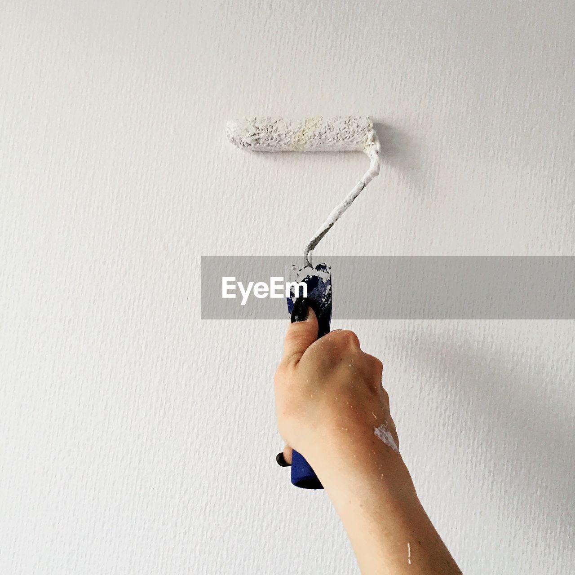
range to the point at (431,77) (centimeters)	50.8
the paint roller depth value (centimeters)	49.7
point-to-point distance the paint roller located at (312,142)–the blue roller handle located at (324,322) (centimeters)	12.5
